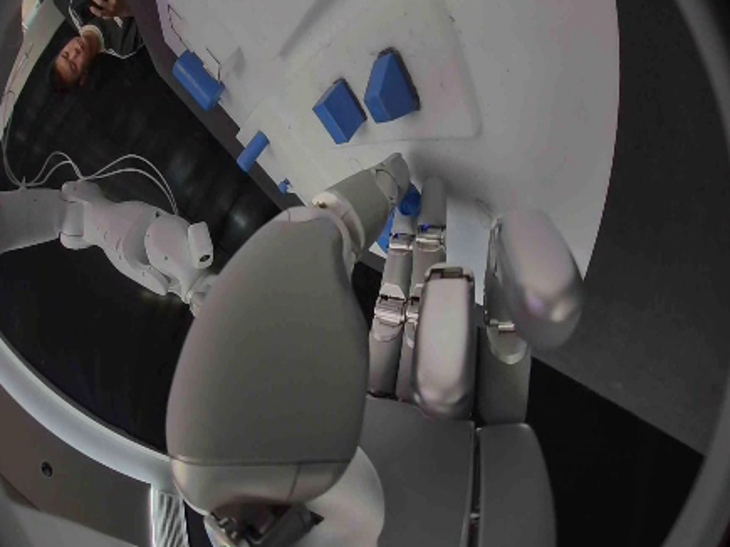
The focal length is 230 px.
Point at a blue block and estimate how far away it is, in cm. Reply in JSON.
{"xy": [339, 111], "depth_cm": 10.3}
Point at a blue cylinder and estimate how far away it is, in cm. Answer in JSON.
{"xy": [257, 145], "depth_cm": 21.0}
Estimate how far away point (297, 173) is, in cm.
25.7
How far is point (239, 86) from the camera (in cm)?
19.2
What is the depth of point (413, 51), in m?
0.068
